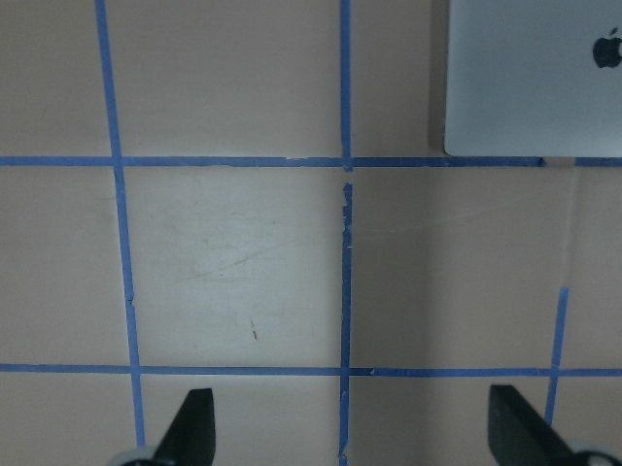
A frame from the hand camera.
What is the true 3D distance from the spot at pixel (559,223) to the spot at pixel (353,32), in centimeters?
29.6cm
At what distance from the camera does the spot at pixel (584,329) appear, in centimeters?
50.8cm or so.
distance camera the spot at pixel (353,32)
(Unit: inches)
The spot at pixel (353,32) sits about 17.6in away.
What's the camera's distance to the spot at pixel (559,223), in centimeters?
The spot at pixel (559,223) sits about 48.4cm away.
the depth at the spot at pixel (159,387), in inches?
Close to 20.7in.
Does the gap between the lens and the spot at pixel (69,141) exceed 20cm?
Yes
